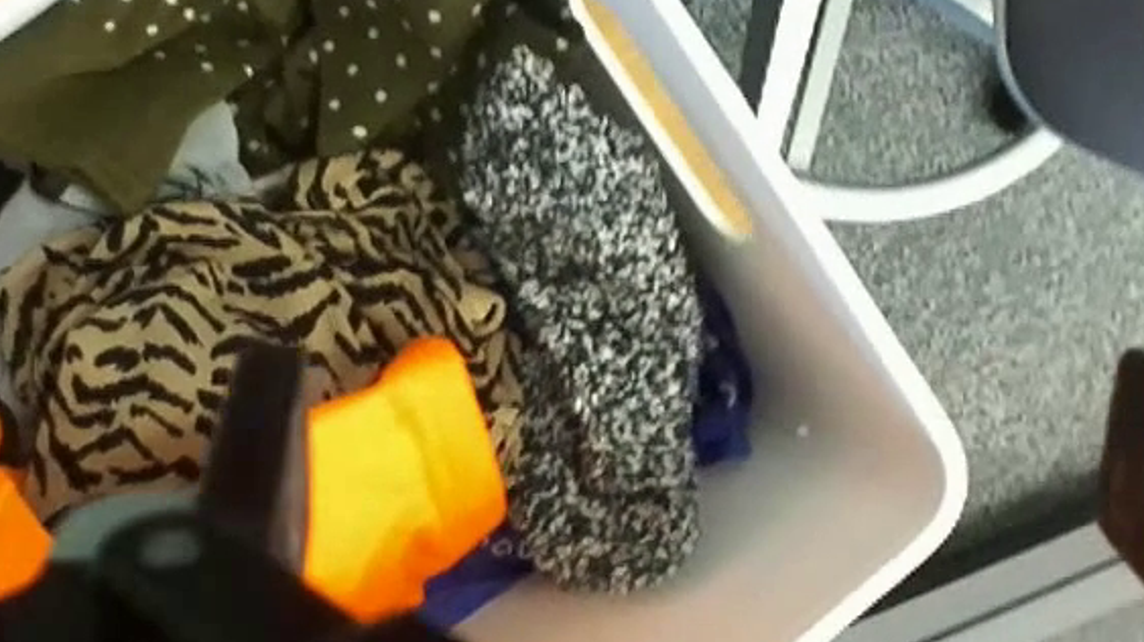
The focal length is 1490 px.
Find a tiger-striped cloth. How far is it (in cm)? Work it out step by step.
Position in the image: (322, 269)
Opposite edges: (15, 377), (502, 297)
Apparent size = sqrt((502 - 15)^2 + (377 - 297)^2) = 494 px
Physical size: about 16.0 cm
Depth = focal length * physical size / apparent size = 1490 * 16.0 / 494 = 48.3 cm
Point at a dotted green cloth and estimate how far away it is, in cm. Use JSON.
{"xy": [313, 5], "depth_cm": 50.4}
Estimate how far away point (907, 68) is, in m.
1.360
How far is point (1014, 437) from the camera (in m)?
1.484
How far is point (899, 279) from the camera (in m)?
1.436
